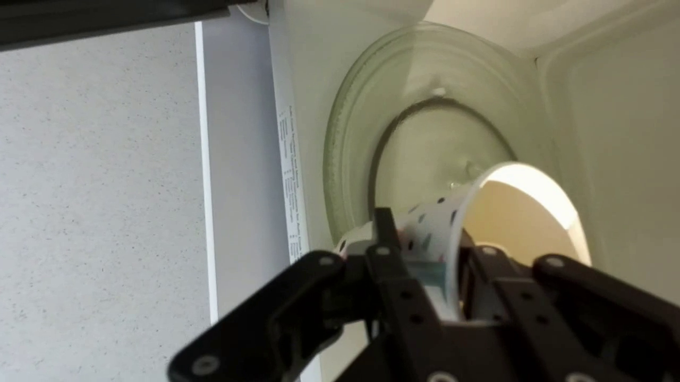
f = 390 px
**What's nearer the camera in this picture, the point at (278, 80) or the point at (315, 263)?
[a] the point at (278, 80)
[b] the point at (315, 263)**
[b] the point at (315, 263)

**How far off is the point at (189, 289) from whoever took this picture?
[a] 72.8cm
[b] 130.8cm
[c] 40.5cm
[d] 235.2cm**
[a] 72.8cm

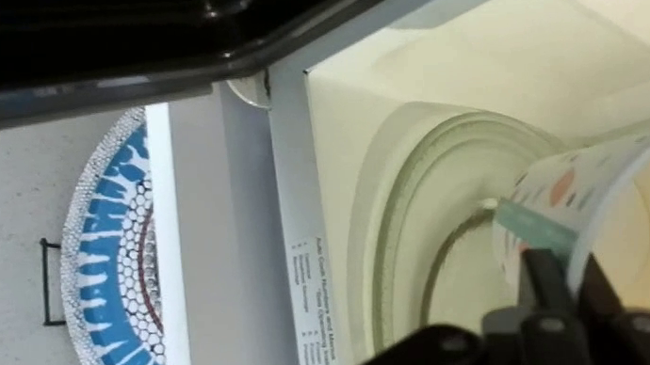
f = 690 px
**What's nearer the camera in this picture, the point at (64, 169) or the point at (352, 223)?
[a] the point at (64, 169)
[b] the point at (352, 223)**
[b] the point at (352, 223)

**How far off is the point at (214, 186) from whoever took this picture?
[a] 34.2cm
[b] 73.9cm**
[a] 34.2cm

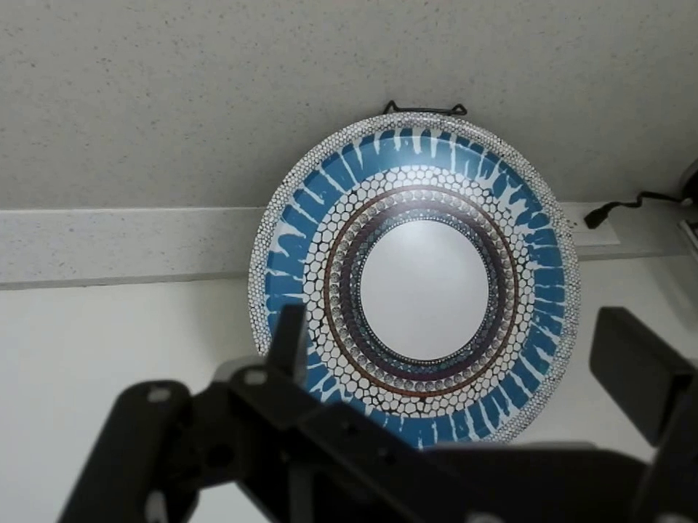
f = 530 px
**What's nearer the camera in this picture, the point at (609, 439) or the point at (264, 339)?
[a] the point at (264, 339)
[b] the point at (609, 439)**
[a] the point at (264, 339)

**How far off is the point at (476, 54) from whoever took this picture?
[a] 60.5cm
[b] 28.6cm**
[a] 60.5cm

